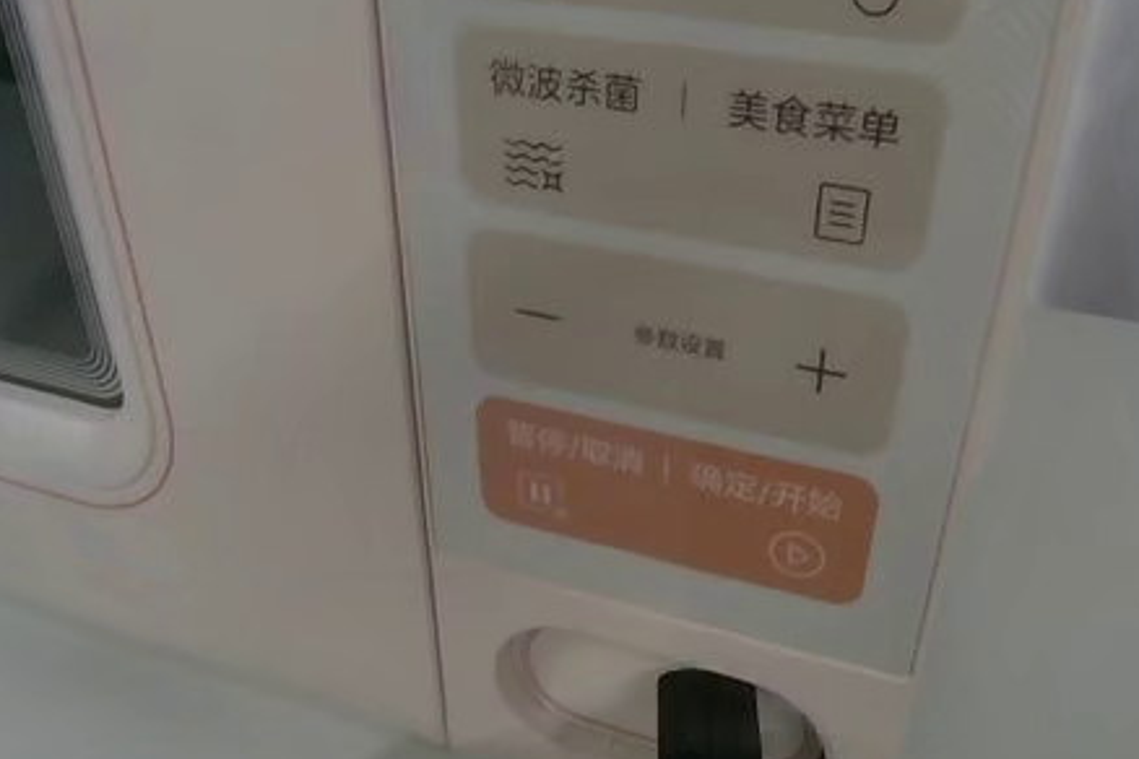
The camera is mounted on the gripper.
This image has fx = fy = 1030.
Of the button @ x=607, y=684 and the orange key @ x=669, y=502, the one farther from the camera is the button.
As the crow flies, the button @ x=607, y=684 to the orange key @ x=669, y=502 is 0.044 meters.
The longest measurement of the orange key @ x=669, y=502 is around 0.059 meters.
